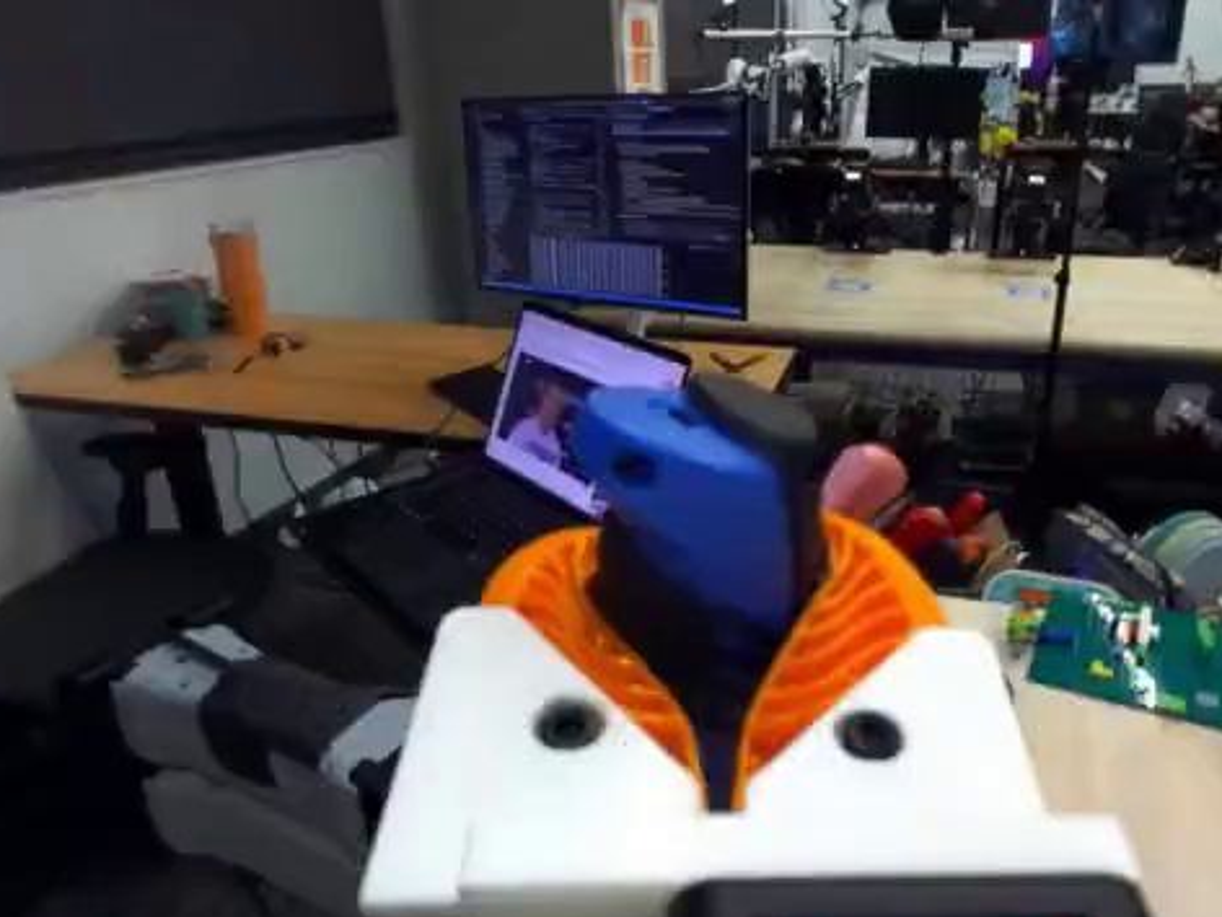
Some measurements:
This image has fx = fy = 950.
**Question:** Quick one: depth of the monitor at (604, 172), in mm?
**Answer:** Approx. 1612 mm

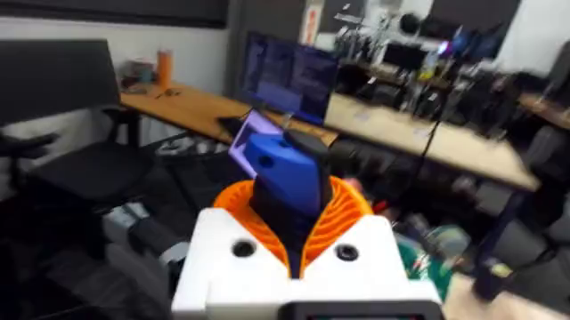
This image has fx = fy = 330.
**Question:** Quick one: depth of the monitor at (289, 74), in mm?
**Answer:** Approx. 1672 mm

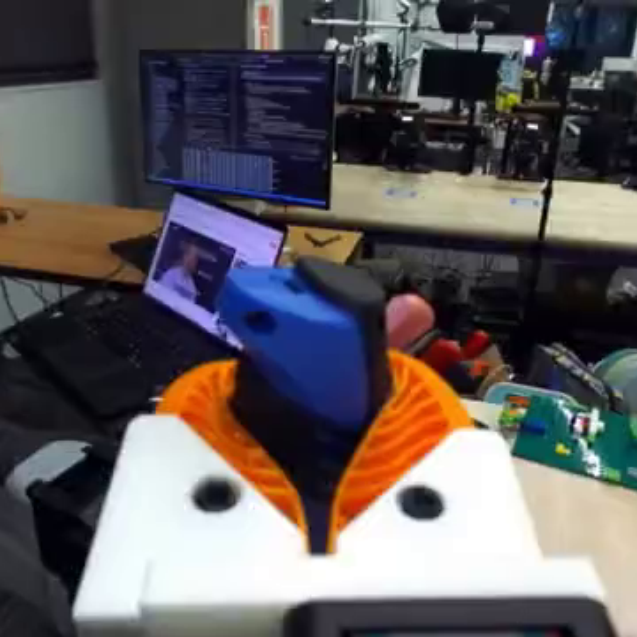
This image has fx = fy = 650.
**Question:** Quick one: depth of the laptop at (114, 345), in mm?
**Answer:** Approx. 1015 mm

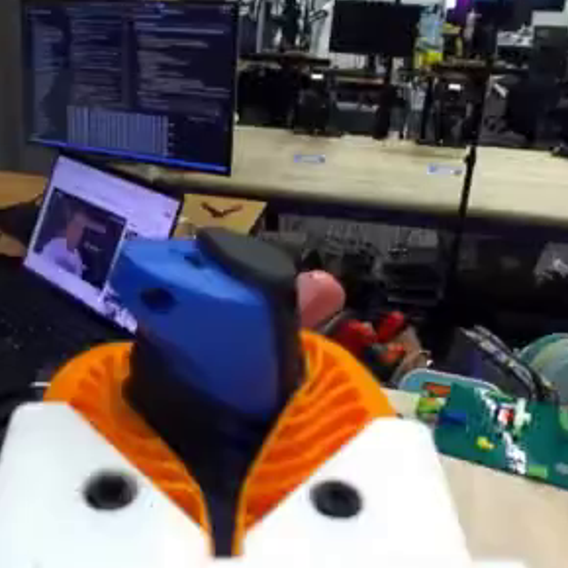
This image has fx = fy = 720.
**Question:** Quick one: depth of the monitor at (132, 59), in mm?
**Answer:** Approx. 1592 mm

